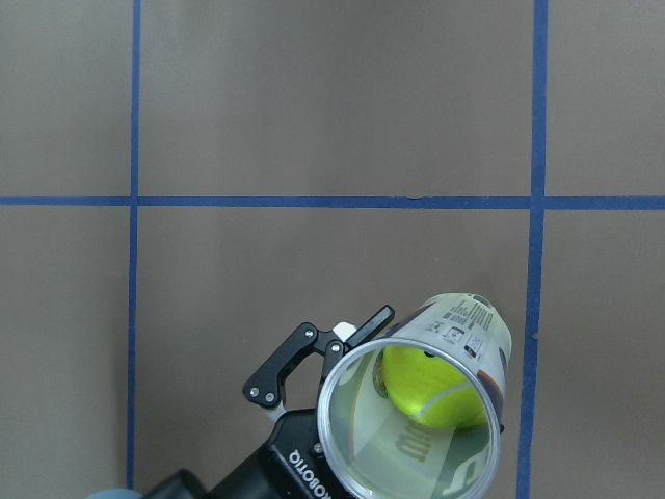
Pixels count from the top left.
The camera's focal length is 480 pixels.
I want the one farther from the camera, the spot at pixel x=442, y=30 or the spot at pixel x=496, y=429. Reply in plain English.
The spot at pixel x=442, y=30 is the more distant one.
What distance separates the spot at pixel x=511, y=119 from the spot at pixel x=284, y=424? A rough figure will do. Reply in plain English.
0.28 m or so.
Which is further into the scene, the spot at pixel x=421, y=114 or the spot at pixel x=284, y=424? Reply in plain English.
My answer is the spot at pixel x=421, y=114.
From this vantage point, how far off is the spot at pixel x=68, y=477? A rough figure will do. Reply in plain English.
0.57 m, roughly.
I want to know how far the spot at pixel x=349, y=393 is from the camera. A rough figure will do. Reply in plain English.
The camera is 0.25 m from the spot at pixel x=349, y=393.
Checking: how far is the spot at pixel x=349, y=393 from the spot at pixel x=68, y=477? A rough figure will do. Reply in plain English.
My estimate is 0.50 m.
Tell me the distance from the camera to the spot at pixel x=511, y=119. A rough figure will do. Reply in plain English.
0.38 m, roughly.
